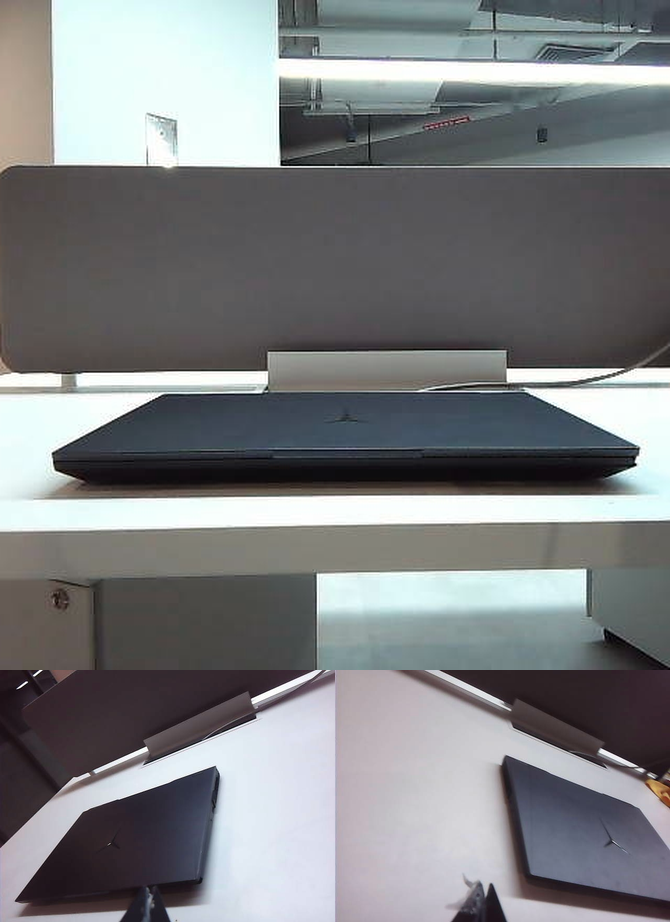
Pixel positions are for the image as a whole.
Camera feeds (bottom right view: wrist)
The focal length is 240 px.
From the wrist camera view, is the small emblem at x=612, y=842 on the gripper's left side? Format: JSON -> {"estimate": false}
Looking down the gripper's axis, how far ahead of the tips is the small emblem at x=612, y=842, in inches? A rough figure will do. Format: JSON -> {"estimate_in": 10}
